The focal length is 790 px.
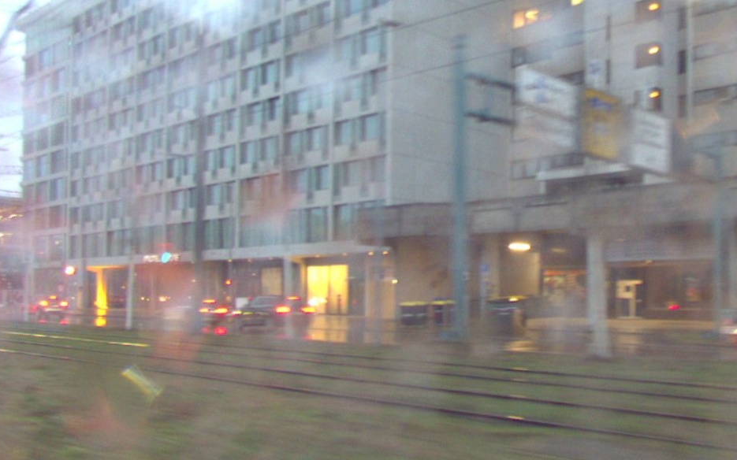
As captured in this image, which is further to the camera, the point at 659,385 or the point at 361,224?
the point at 361,224

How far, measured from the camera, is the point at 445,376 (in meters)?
13.1

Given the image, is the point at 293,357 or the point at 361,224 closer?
the point at 293,357

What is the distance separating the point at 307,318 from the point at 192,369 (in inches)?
809

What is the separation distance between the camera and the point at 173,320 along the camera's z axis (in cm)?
4495

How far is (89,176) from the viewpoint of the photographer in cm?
8380

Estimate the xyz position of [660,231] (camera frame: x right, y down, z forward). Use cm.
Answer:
(1626, 6, 4227)

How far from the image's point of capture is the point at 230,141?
64.7 metres

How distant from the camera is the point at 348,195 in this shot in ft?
175

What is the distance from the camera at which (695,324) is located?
125 feet

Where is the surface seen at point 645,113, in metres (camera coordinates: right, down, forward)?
(8.71, -3.56, 24.00)

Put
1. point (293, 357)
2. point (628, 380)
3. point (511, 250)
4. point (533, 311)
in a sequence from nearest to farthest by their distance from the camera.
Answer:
point (628, 380) < point (293, 357) < point (533, 311) < point (511, 250)

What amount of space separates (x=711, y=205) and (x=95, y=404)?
2946 cm

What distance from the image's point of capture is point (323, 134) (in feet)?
184

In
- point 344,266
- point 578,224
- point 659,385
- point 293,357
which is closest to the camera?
point 659,385

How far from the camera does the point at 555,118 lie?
20588mm

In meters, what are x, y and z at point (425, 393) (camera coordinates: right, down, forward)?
(0.77, 2.16, 10.53)

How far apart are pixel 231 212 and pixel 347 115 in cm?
1501

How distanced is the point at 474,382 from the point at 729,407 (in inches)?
164

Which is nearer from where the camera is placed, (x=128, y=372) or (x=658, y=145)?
(x=128, y=372)

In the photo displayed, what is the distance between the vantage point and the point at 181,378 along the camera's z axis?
12962mm

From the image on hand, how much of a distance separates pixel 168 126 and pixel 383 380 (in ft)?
208

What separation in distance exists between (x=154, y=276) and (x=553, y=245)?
43.1 meters
